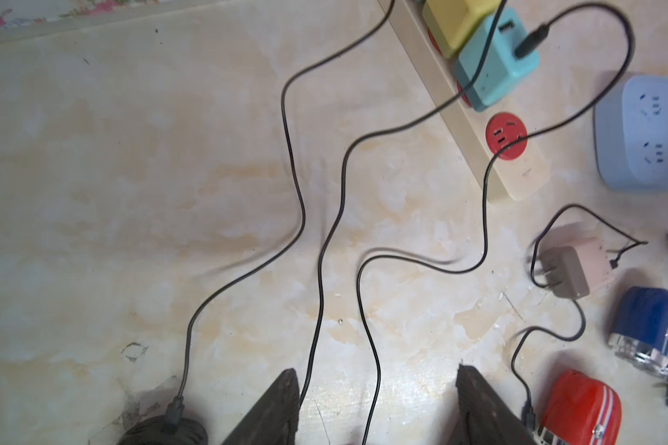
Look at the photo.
- Someone who gets it right says the yellow charger @ (x=453, y=20) is on which side of the gripper in the camera view, left or right? Format: JSON
- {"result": "right"}
- Suppose the picture were reflected as in a mirror. Where would the yellow charger @ (x=453, y=20) sit relative to the gripper, right or left? Format: JSON
- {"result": "left"}
